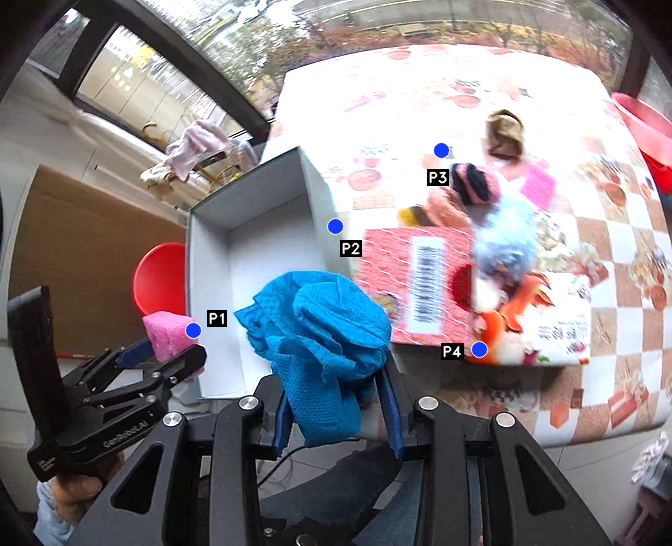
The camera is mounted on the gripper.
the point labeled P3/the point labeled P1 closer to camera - the point labeled P1
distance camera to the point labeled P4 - 8.1 in
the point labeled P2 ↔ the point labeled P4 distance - 9.1 in
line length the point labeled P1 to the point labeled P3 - 15.0 in
